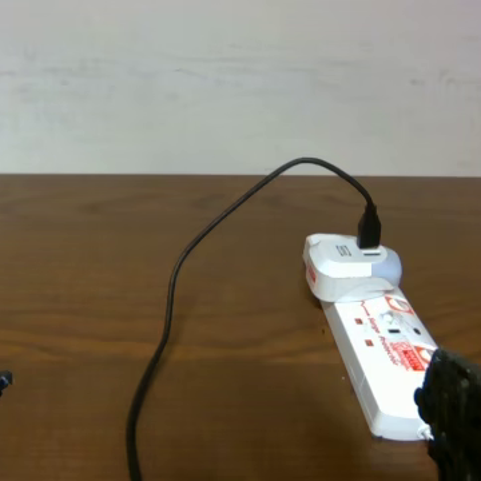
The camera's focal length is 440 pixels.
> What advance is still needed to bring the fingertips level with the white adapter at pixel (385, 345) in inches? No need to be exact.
Still 7 inches.
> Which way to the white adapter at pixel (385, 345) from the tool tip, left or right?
Looks like right.
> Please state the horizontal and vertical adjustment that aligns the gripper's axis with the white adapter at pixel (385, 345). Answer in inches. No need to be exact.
You'd move 5 inches right and 5 inches down.
